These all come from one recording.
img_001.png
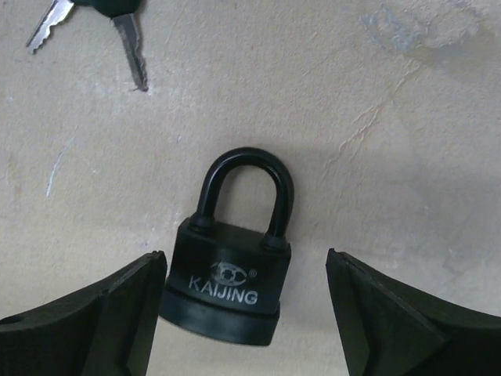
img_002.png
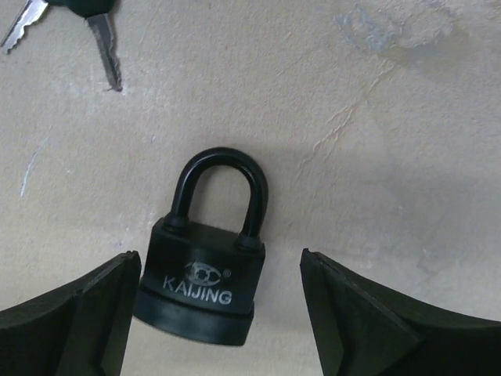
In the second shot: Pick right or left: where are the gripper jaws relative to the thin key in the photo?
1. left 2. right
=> 2
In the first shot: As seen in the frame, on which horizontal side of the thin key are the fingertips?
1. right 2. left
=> 1
